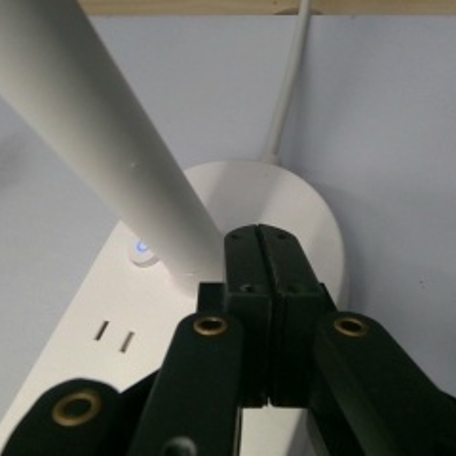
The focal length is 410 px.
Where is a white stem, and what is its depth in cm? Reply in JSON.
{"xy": [29, 42], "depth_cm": 6.9}
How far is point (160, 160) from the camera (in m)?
0.10
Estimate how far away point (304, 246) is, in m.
0.15
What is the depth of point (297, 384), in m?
0.08
